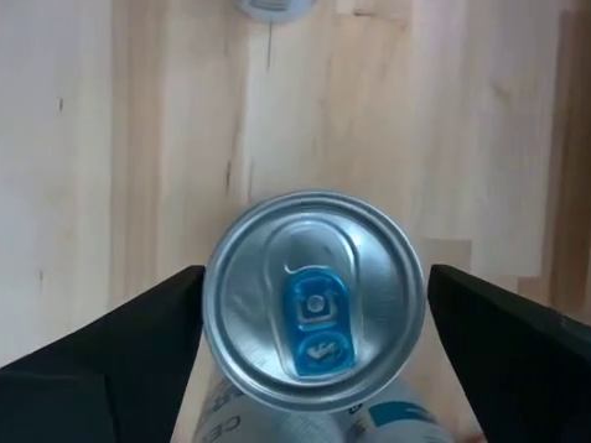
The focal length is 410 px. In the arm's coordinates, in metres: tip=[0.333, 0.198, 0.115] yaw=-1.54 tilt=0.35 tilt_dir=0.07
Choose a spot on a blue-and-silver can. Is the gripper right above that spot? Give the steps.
Blue-and-silver can: pixel (316, 301)
Going straight down, the gripper lands at: (328, 285)
Gap right in the picture: about -0.003 m
Gap up in the picture: about -0.002 m
Picture right, in the arm's axes = (cos(yaw), sin(yaw)) = (cos(-1.54), sin(-1.54)) = (0.031, -1.000)
Picture up, in the arm's axes = (-sin(yaw), cos(yaw)) = (1.000, 0.031)
Move = gap right * picture right + gap up * picture up = -0.003 * (0.031, -1.000) + (-0.002) * (1.000, 0.031) = (-0.002, 0.003) m
Goal = tip + move = (0.333, 0.198) + (-0.002, 0.003) = (0.331, 0.201) m
Distance to move = sqrt((-0.002)^2 + 0.003^2) = 0.004 m
Lined up (within 0.02 m)? 0.004 < 0.02, so yes
